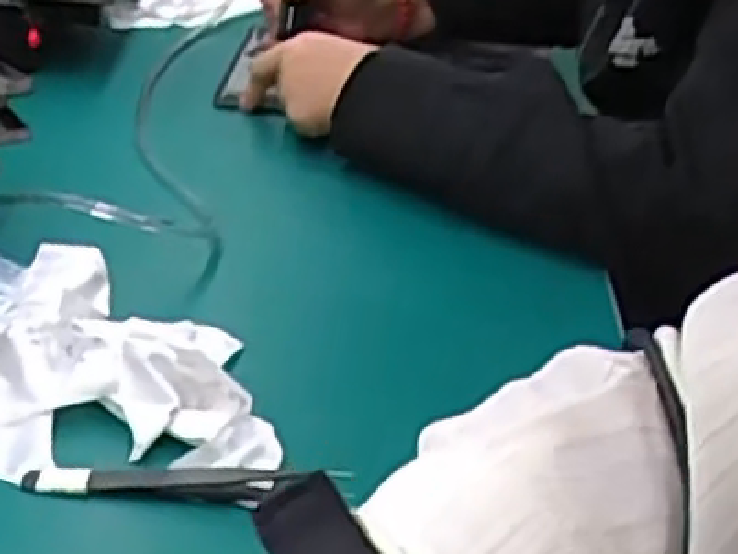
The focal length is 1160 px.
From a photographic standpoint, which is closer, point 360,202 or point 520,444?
point 520,444

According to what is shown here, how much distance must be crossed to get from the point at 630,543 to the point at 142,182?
0.486 metres

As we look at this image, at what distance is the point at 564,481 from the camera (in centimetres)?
27.6

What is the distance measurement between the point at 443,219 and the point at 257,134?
0.559 ft

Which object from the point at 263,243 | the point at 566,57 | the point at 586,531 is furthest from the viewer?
the point at 566,57

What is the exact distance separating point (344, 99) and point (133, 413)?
32.1 cm

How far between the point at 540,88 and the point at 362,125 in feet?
0.376

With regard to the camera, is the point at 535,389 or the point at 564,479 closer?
the point at 564,479

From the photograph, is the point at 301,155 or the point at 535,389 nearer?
the point at 535,389

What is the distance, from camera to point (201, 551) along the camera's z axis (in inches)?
16.96

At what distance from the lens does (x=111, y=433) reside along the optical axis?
478 millimetres

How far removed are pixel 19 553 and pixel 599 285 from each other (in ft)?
1.199

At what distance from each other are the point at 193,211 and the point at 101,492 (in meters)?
0.256

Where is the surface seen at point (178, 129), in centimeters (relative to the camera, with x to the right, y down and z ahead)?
(-12.7, -9.8, 76.9)

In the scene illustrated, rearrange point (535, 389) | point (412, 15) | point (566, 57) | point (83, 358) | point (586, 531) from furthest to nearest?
point (566, 57)
point (412, 15)
point (83, 358)
point (535, 389)
point (586, 531)

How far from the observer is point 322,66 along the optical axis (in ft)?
2.489

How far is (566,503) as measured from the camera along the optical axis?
10.77 inches

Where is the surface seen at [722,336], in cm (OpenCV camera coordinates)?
(9.0, 1.5, 30.0)

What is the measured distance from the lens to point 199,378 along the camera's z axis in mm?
486

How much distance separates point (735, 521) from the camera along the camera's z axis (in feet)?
0.912

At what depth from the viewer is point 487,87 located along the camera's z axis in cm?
68.7

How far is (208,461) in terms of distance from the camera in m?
0.457

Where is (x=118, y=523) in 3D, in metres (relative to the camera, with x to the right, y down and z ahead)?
(-0.096, 0.095, 0.439)
